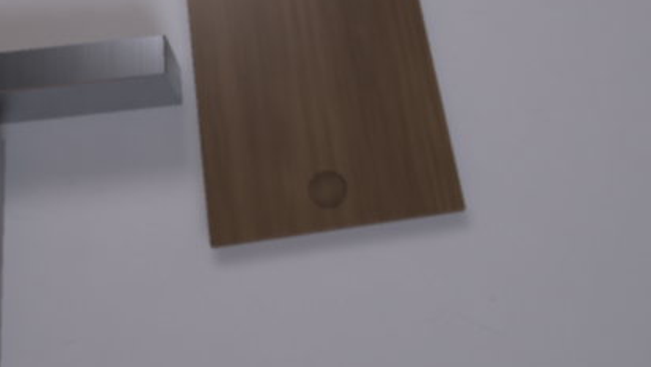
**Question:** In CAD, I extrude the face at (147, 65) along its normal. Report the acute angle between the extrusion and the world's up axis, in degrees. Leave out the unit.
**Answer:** 0

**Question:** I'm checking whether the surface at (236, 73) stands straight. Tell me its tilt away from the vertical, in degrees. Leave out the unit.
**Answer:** 90

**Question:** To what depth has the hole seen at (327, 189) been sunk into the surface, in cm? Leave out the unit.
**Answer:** 0.4

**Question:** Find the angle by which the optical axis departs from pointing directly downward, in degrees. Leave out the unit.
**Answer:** 14

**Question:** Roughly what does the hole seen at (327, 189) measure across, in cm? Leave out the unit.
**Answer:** 1.8

